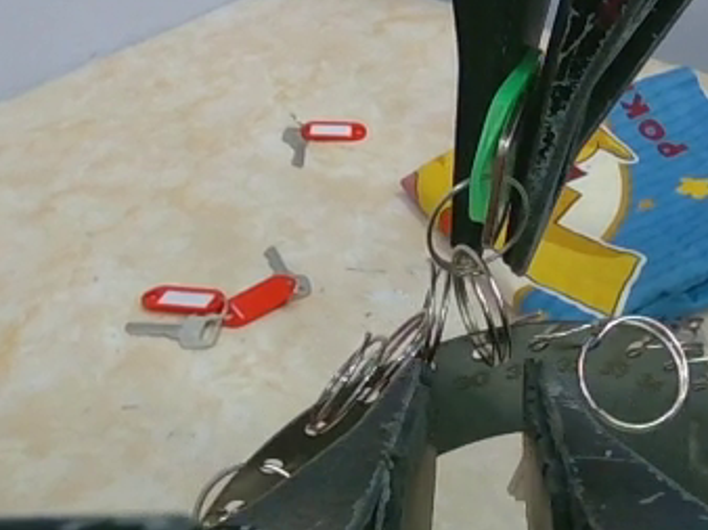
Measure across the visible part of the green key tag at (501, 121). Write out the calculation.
Physical size: about 3.0 cm
Edges: (469, 214), (526, 52)
Size in the image = sqrt((526 - 469)^2 + (214 - 52)^2) = 172 px
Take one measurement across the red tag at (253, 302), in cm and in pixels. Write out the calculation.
Physical size: about 4.4 cm
Edges: (225, 317), (296, 281)
Size in the image = sqrt((296 - 225)^2 + (317 - 281)^2) = 80 px
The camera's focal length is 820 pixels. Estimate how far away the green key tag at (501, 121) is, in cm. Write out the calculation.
Depth = focal length * physical size / size in the image = 820 * 3.0 / 172 = 14.3 cm
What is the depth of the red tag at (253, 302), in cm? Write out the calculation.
Depth = focal length * physical size / size in the image = 820 * 4.4 / 80 = 45.1 cm
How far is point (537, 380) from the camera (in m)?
0.136
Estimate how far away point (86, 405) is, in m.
0.407
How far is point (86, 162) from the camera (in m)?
0.579
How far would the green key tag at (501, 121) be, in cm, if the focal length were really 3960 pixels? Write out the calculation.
Depth = focal length * physical size / size in the image = 3960 * 3.0 / 172 = 69.1 cm
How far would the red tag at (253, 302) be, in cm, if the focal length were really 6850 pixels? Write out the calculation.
Depth = focal length * physical size / size in the image = 6850 * 4.4 / 80 = 376.8 cm
